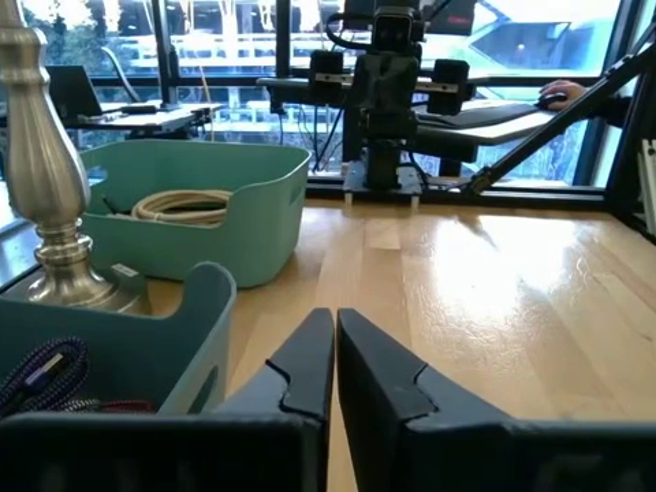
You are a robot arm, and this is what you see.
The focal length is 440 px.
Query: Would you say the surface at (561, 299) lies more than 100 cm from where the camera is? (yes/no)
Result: No
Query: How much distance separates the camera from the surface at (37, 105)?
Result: About 31.4 cm
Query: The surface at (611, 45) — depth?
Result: About 328.4 cm
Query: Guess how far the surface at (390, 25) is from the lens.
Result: About 53.6 cm
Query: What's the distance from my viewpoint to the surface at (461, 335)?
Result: About 41.0 cm
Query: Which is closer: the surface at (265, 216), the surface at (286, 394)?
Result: The surface at (286, 394)
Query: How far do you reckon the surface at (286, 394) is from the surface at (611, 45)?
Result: About 404.7 cm
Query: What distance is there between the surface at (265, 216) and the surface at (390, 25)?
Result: About 28.9 cm
